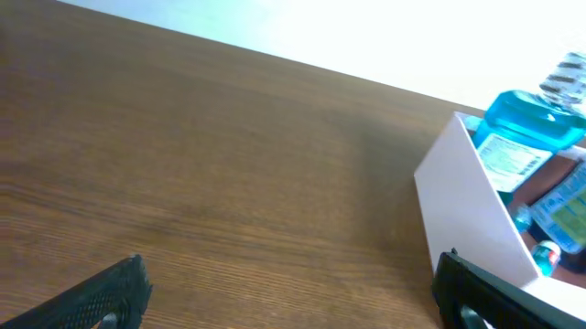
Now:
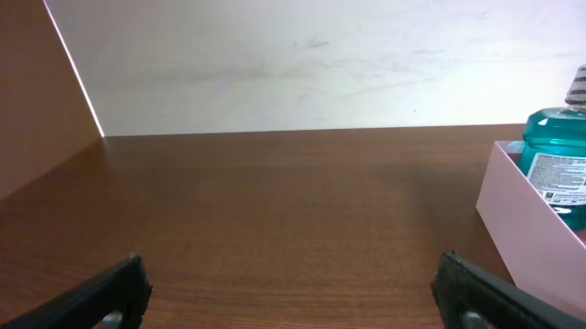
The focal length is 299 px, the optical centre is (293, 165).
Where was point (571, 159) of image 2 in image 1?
[518, 146]
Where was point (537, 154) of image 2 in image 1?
[491, 135]
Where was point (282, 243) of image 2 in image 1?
[206, 168]
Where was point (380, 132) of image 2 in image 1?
[340, 78]
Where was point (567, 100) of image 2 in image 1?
[541, 85]
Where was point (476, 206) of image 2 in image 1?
[414, 175]
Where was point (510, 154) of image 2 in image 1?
[467, 130]
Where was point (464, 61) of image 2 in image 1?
[445, 25]
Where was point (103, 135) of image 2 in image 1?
out of view
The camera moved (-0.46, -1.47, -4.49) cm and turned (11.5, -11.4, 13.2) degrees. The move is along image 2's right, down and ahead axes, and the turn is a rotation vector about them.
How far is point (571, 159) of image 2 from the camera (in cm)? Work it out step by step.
Same point in image 1: (518, 146)
Lens distortion: small
Corrected for the turn = (518, 146) rotated by (-11.5, 11.4, -13.2) degrees = (619, 140)
Disparity in x = 619 - 571 = 48 px
Pixels from centre = 619 - 293 = 326 px
Depth = (focal length * move right - pixels from centre * move ahead) / disparity = (299 * (-0.46) - 326 * (-4.49)) / 48 = (-137.54 - (-1463.74)) / 48 = 1326.2 / 48 = 27.6 cm
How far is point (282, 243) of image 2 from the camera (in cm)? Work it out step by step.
Same point in image 1: (206, 168)
Lens distortion: small
Corrected for the turn = (206, 168) rotated by (-11.5, 11.4, -13.2) degrees = (276, 240)
Disparity in x = 276 - 282 = -6 px, too small to triangulate
Depth by eye: about 34.7 cm
